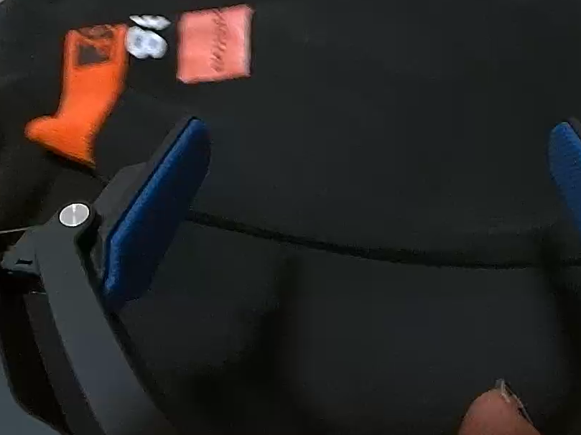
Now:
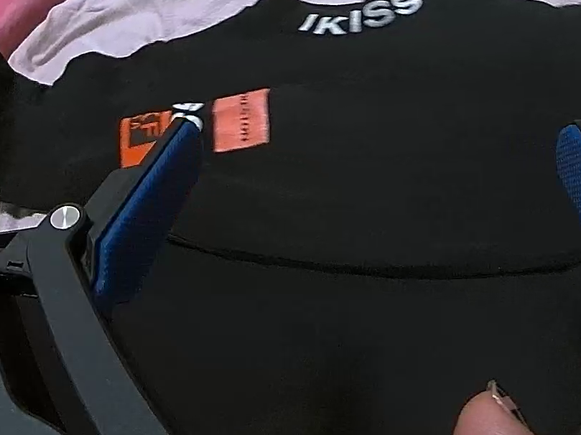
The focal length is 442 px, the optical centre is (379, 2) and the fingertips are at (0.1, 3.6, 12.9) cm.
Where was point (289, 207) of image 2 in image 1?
[273, 164]
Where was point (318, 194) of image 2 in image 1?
[311, 149]
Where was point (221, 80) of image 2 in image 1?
out of view
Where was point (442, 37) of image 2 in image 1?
out of view
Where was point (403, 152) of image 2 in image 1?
[420, 105]
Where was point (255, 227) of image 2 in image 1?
[226, 185]
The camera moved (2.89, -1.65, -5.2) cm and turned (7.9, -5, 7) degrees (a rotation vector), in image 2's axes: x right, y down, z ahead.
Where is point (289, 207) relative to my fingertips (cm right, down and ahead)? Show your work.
Same point in image 1: (273, 164)
Lens distortion: too large to triangulate
Estimated depth ≈ 21.3 cm
Right of the camera ≈ -4.8 cm
Down from the camera ≈ 10.9 cm
From the fingertips = (right, down, depth) − fingertips = (-4.8, 10.9, 21.3) − (0.1, 3.6, 12.9) = (-4.9, 7.3, 8.4) cm
Would the fingertips close on that exact spot? no
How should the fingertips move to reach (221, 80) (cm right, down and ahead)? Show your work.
Same point in image 1: out of view, so can't triangulate
Estimated depth ≈ 30.9 cm
Right of the camera ≈ -11.7 cm
Down from the camera ≈ 5.8 cm
From the fingertips = (right, down, depth) − fingertips = (-11.7, 5.8, 30.9) − (0.1, 3.6, 12.9) = (-11.8, 2.2, 18.0) cm
Would the fingertips close on that exact spot? no
